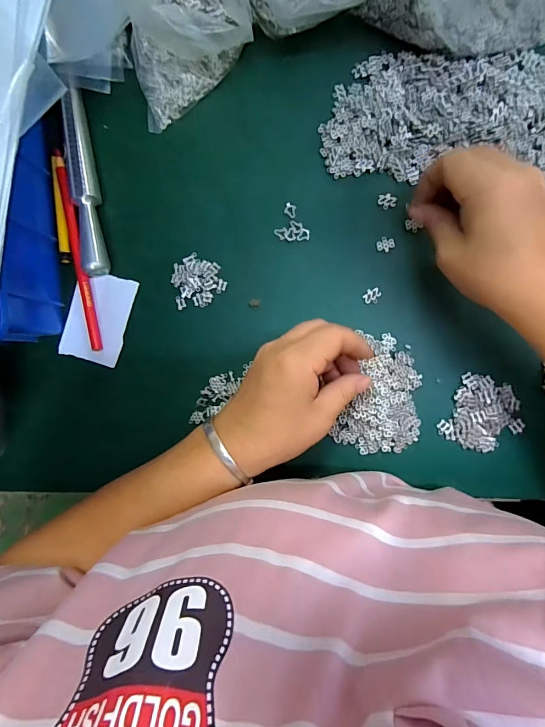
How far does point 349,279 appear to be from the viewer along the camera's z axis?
315 mm

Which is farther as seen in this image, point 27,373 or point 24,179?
point 27,373

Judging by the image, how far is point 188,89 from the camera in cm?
31.1

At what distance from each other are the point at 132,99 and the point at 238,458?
0.309 m

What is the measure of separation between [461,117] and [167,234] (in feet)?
0.825

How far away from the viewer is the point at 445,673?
0.141 meters

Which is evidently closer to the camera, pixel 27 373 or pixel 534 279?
pixel 534 279

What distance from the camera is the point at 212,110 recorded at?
0.323 meters

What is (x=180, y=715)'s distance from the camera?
12.3 cm

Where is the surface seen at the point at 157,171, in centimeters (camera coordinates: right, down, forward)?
(-9.7, -16.3, 32.7)

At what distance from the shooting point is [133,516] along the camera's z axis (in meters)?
0.242

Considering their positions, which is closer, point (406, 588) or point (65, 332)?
point (406, 588)

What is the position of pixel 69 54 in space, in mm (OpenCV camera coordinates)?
(-160, -243, 303)

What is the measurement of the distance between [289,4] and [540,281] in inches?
10.11

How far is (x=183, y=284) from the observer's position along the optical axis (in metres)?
0.325

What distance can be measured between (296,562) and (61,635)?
10.0 centimetres

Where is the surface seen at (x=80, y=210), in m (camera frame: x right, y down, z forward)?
(-0.158, -0.125, 0.316)

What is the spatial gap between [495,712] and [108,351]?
32.4 centimetres

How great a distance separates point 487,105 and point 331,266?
170 millimetres

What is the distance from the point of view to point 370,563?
7.65 inches

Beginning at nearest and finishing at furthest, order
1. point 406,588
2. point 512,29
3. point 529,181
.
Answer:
point 406,588, point 529,181, point 512,29

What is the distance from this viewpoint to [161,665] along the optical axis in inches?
5.21

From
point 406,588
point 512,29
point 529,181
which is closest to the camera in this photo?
point 406,588
